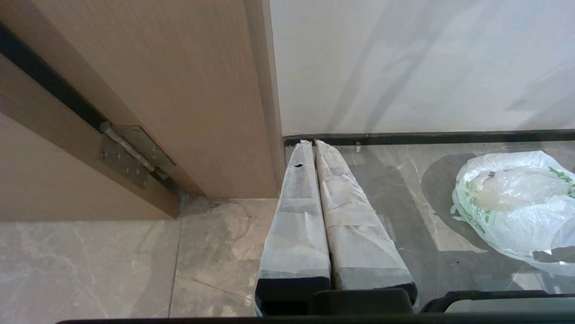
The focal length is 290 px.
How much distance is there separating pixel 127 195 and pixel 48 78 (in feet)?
0.803

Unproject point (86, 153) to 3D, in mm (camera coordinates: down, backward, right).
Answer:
(-20, -415, -286)

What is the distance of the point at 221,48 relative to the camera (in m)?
0.293

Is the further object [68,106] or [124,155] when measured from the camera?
[124,155]

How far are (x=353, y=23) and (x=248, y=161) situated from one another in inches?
11.47

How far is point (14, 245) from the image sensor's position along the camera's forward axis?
0.729 metres

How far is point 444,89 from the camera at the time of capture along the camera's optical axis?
1.992ft

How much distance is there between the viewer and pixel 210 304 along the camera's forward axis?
653 millimetres

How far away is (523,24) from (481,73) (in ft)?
0.369

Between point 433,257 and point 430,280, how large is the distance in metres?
0.055

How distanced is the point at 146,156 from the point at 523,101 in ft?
2.652

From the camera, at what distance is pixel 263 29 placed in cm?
28.5

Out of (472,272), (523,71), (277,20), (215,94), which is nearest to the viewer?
(215,94)

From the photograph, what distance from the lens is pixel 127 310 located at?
2.104 feet

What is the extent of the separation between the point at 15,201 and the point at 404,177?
0.869 meters

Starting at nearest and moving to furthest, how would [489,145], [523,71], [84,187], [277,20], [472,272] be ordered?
[277,20]
[84,187]
[523,71]
[472,272]
[489,145]

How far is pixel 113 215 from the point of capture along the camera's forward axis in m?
0.667

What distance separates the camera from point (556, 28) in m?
0.469

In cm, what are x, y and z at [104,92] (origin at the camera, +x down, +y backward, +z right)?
(-9.5, -37.0, -23.2)

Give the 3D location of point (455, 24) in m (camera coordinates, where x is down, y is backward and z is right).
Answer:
(-0.226, -0.458, 0.266)

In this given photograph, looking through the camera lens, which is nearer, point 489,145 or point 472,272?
point 472,272

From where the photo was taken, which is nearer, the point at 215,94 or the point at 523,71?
the point at 215,94

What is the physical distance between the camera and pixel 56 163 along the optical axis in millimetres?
413
